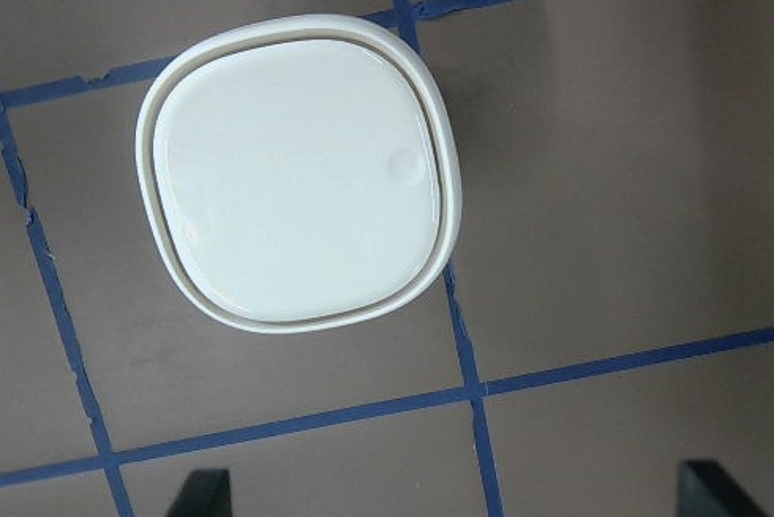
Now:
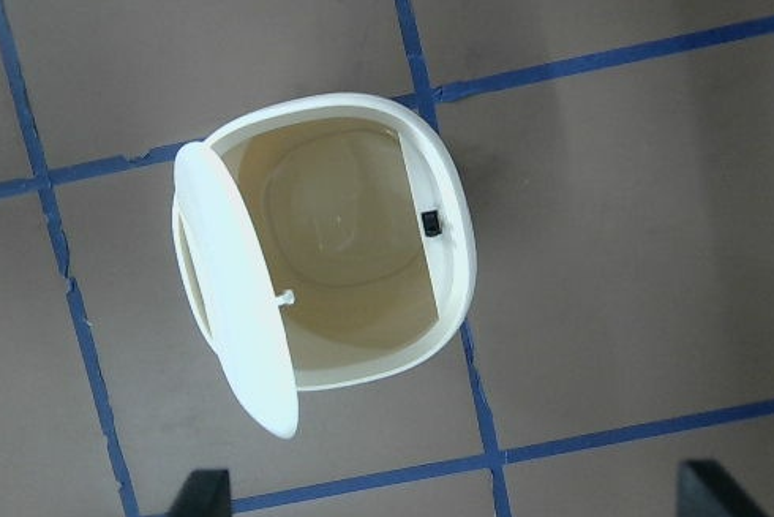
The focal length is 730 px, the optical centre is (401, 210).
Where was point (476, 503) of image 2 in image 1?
[456, 435]
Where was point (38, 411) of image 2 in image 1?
[2, 347]
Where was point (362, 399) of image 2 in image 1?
[339, 332]
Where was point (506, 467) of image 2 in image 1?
[486, 399]
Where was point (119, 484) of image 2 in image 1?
[90, 420]
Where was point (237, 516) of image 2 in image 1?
[213, 450]
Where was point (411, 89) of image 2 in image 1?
[390, 4]
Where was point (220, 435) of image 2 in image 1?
[193, 370]
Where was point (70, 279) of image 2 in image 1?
[29, 209]
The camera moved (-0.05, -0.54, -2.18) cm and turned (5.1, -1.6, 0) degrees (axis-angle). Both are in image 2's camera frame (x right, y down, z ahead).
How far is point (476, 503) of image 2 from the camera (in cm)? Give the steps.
Match in image 1: (456, 435)
Lens distortion: small
With the camera's turn undone = (456, 435) rotated by (-5.1, 1.6, 0) degrees = (479, 509)
Parallax in y = 509 - 503 = 6 px, too small to triangulate
Estimated depth: about 48.1 cm
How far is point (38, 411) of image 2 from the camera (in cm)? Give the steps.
Match in image 1: (2, 347)
Lens distortion: small
With the camera's turn undone = (2, 347) rotated by (-5.1, 1.6, 0) degrees = (20, 413)
Parallax in x = 20 - 38 = -18 px
Pixels from centre = 20 - 401 = -381 px
Depth = (focal length * move right - pixels from centre * move ahead) / parallax = (730 * (-0.05) - (-381) * (-2.18)) / (-18) = (-36.5 - 830.58) / (-18) = -867.08 / (-18) = 48.2 cm
